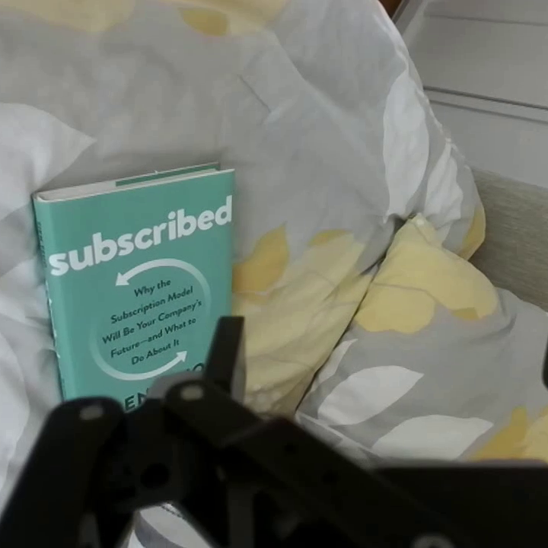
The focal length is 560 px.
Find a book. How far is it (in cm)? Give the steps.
Pixel: (139, 285)
Edge pixels: (48, 304), (232, 277)
Span in pixels = sqrt((232 - 48)**2 + (304 - 277)**2) = 186 px
Physical span ~ 16.2 cm
Distance from the camera = focal length * physical span / span in pixels = 560 * 16.2 / 186 = 48.8 cm
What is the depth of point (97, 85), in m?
0.391
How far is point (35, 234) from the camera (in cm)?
40.3
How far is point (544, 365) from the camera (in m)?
0.158
